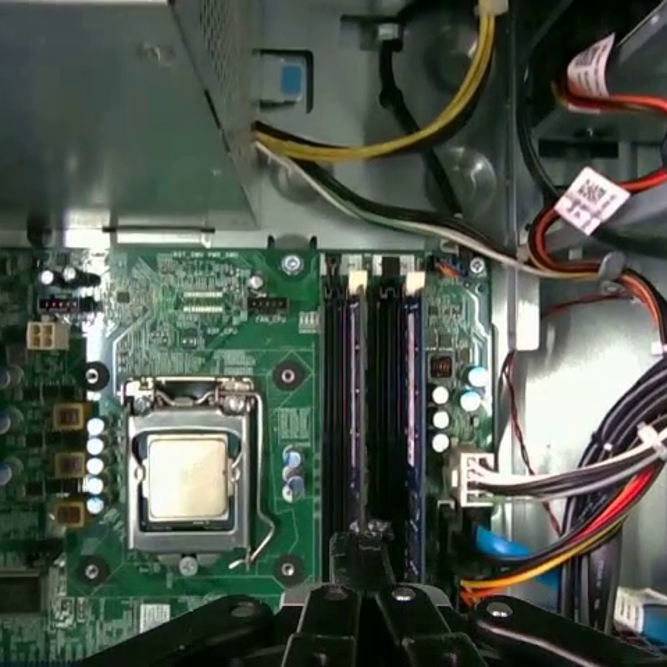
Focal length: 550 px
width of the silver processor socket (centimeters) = 5.0
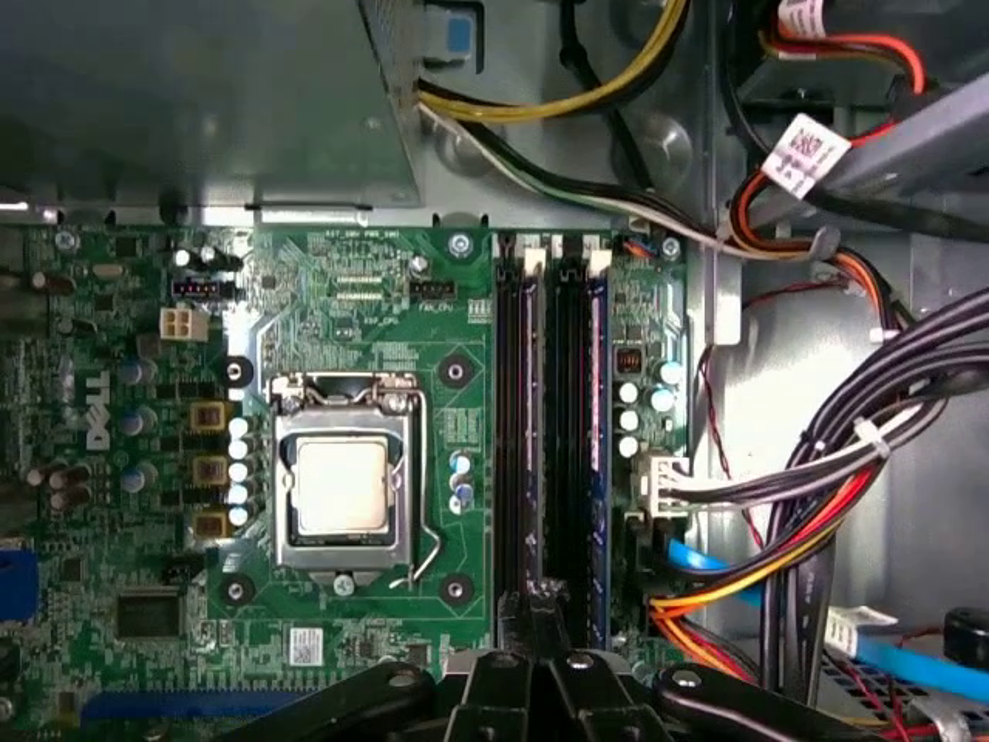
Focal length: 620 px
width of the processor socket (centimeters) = 4.8
